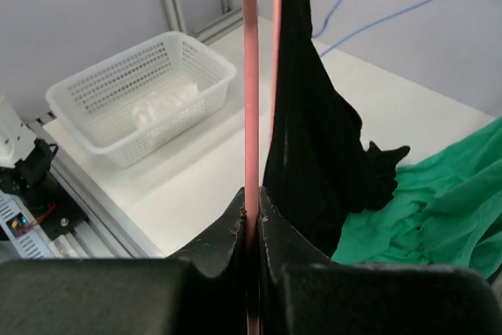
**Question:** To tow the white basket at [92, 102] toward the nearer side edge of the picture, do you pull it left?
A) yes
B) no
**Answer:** A

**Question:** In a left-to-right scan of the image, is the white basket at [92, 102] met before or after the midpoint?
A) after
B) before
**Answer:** B

